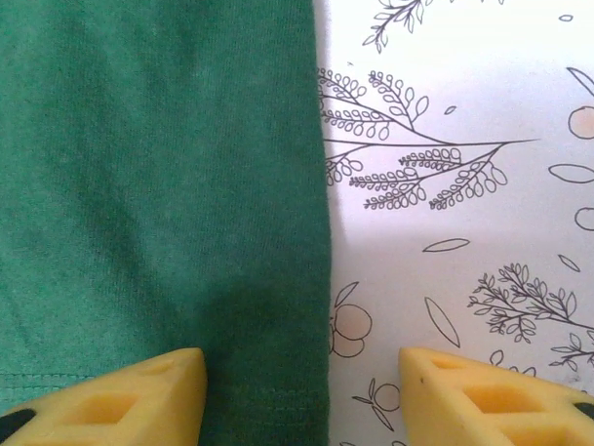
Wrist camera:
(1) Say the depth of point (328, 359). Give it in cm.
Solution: ~9.6 centimeters
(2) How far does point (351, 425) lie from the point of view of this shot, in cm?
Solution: ~9.6 centimeters
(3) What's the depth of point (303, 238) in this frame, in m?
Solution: ~0.095 meters
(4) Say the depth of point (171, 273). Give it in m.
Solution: ~0.097 meters
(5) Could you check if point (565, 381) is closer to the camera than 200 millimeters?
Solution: yes
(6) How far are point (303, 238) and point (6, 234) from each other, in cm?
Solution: ~7.7 centimeters
